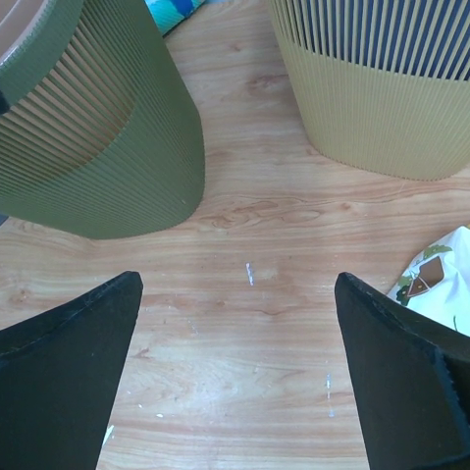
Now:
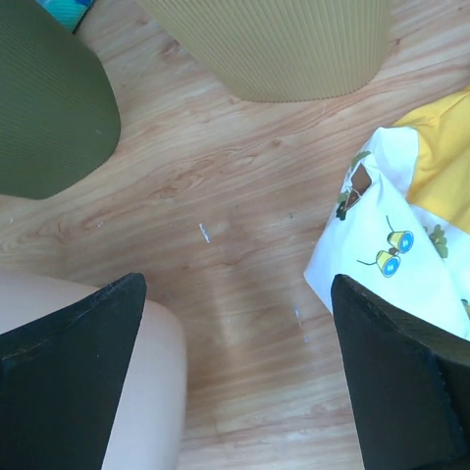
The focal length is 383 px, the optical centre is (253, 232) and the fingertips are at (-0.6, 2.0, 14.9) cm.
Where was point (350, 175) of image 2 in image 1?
[420, 263]
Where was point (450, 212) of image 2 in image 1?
out of view
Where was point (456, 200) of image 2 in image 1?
out of view
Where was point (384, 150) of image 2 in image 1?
[461, 249]
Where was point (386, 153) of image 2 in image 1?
[461, 253]
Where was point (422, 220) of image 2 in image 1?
out of view
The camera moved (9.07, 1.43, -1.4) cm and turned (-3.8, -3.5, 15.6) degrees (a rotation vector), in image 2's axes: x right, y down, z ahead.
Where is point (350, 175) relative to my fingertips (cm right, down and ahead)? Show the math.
In image 1: (420, 263)
Lens distortion: small
With the camera's turn undone = (420, 263) rotated by (3.8, 3.5, -15.6) degrees = (447, 188)
Parallax in x = 447 - 350 = 97 px
Pixels from centre = 447 - 253 = 194 px
Depth = (focal length * move right - pixels from centre * move ahead) / parallax = (383 * 9.07 - 194 * (-1.4)) / 97 = (3473.81 - (-271.6)) / 97 = 3745.41 / 97 = 38.6 cm
Right of the camera = (x - centre x) * depth / focal length = (350 - 253) * 38.6 / 383 = 9.8 cm
Down from the camera = (y - centre y) * depth / focal length = (175 - 232) * 38.6 / 383 = -5.7 cm
Offset = (right, down, depth) - fingertips = (9.8, -5.7, 38.6) - (-0.6, 2.0, 14.9) = (10.4, -7.7, 23.7) cm
Between the fingers? no
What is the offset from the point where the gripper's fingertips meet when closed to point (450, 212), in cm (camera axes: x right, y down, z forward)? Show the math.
In image 1: out of view, so can't triangulate
Depth: about 32.6 cm
Right of the camera: about 17.0 cm
Down from the camera: about -1.8 cm
Offset = (right, down, depth) - fingertips = (17.0, -1.8, 32.6) - (-0.6, 2.0, 14.9) = (17.6, -3.8, 17.7) cm
Between the fingers? no
